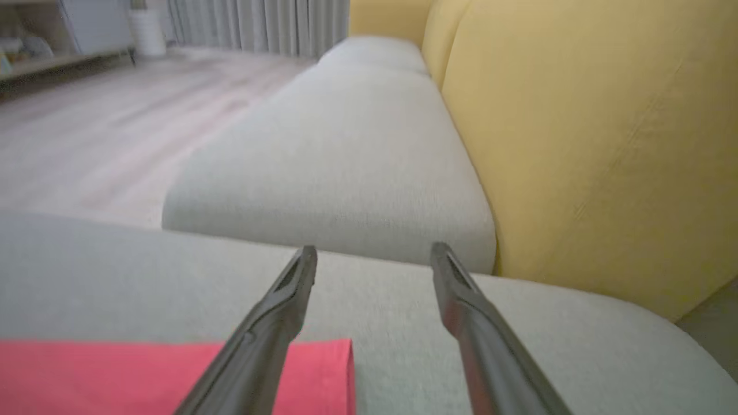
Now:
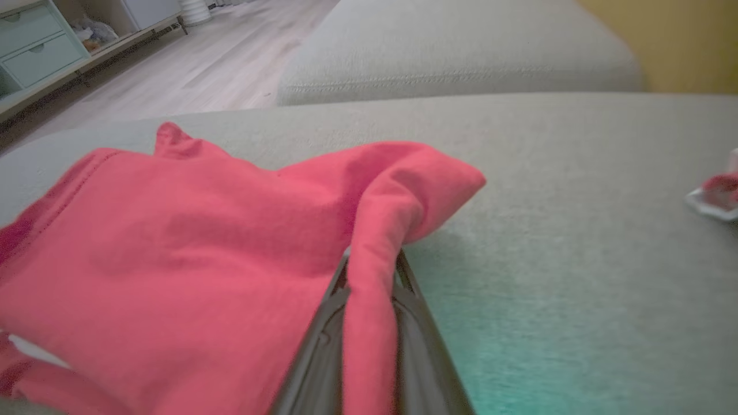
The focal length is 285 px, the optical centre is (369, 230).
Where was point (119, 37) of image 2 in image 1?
[54, 55]
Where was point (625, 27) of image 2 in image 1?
[491, 184]
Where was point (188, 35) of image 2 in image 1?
[135, 67]
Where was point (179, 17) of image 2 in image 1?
[129, 47]
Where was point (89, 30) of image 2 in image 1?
[19, 41]
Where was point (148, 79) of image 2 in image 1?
[73, 106]
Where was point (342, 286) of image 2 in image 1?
out of view
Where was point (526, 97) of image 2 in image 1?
[357, 283]
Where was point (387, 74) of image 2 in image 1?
[273, 204]
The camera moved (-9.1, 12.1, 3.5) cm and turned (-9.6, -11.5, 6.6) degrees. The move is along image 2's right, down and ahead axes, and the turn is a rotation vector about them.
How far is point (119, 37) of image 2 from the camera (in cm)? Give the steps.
Match in image 1: (54, 55)
Lens distortion: too large to triangulate
Depth by eye: about 191.8 cm
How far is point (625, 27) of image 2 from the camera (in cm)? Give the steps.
Match in image 1: (491, 184)
Lens distortion: too large to triangulate
Depth by eye: about 43.4 cm
